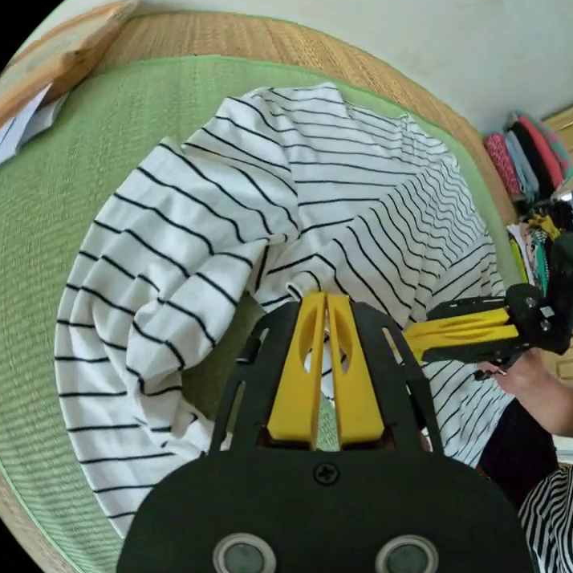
The depth of the striped long sleeve at column 323, row 176 is 27 cm.
Point column 372, row 217 appears at a camera distance of 28 cm.
The depth of point column 364, row 225 is 27 cm.
In camera coordinates, point column 129, row 303 has a depth of 16 cm.
The direct distance between the striped long sleeve at column 323, row 176 and point column 129, row 303 works out to 25 cm.
Measured in 3D, the distance from point column 229, row 335 to point column 364, row 225 is 21 cm.
The camera sees point column 229, row 335 at a depth of 20 cm.
The z-distance from the camera to point column 179, row 286 is 17 cm.
